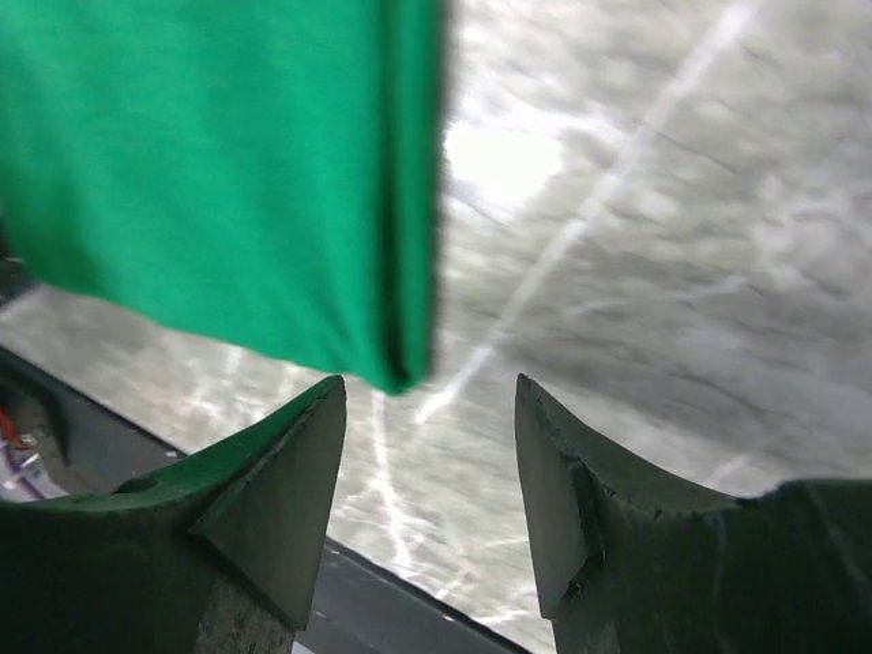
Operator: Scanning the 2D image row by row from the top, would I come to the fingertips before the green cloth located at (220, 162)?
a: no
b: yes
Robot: a
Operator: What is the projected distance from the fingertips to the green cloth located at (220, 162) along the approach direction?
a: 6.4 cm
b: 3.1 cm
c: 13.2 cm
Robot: a
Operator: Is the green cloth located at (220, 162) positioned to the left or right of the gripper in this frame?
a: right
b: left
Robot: b
